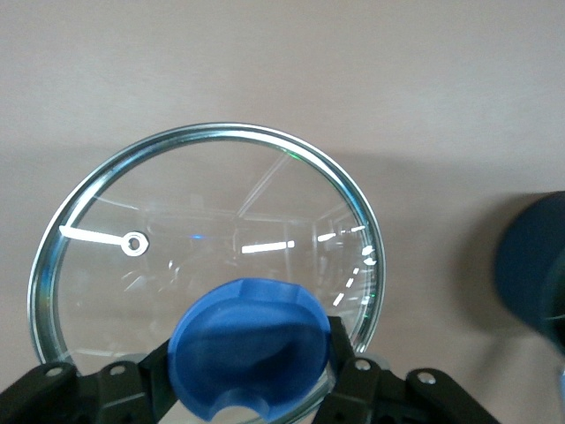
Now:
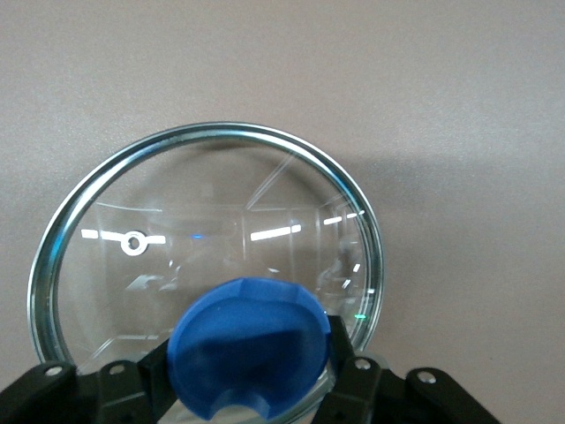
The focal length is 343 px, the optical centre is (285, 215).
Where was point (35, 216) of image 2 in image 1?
[73, 137]
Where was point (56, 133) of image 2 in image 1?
[85, 90]
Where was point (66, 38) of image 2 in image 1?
[93, 36]
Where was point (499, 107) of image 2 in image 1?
[357, 90]
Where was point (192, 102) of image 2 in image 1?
[162, 76]
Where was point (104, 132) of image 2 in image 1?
[112, 91]
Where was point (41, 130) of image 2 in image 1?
[78, 88]
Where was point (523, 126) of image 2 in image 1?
[374, 104]
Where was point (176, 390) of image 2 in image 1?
on the gripper
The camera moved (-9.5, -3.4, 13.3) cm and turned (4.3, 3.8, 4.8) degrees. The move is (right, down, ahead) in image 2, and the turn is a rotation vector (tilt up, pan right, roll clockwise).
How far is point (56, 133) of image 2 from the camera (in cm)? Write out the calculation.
Same point in image 1: (85, 90)
Lens distortion: small
Without the rotation = (85, 90) rotated by (-4.3, -3.8, -4.8) degrees = (49, 132)
Shift in x = 49 - 56 = -7 px, too small to triangulate
Depth by eye ≈ 17.9 cm
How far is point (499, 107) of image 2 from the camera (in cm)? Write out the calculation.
Same point in image 1: (357, 90)
Lens distortion: small
Without the rotation = (357, 90) rotated by (-4.3, -3.8, -4.8) degrees = (323, 115)
Shift in x = 323 - 499 = -176 px
Pixels from centre = 323 - 285 = 38 px
Depth = (focal length × move right - pixels from centre × move ahead) / shift = (343 × (-9.5) - 38 × 13.3) / (-176) = (-3258.5 - 505.4) / (-176) = -3763.9 / (-176) = 21.4 cm
